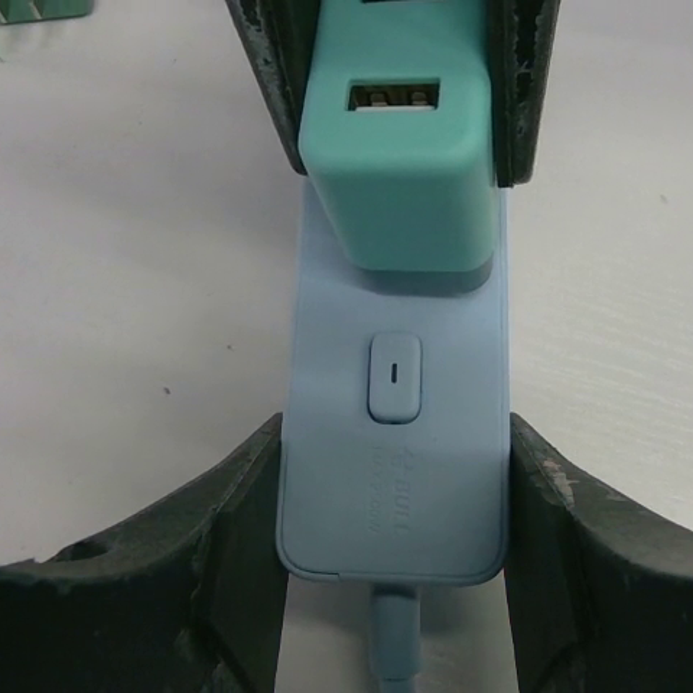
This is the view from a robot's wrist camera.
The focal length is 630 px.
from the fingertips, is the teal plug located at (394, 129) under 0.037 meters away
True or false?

False

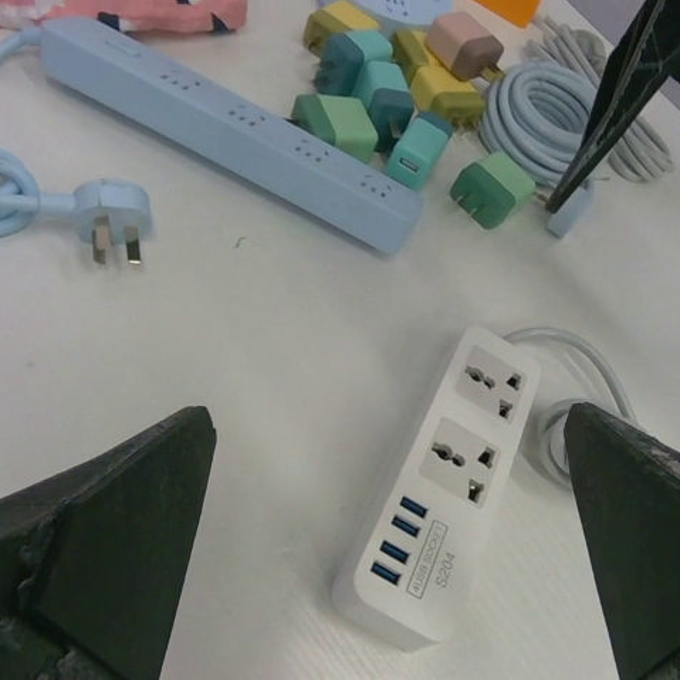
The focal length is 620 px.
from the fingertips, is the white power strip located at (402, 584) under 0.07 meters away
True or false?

False

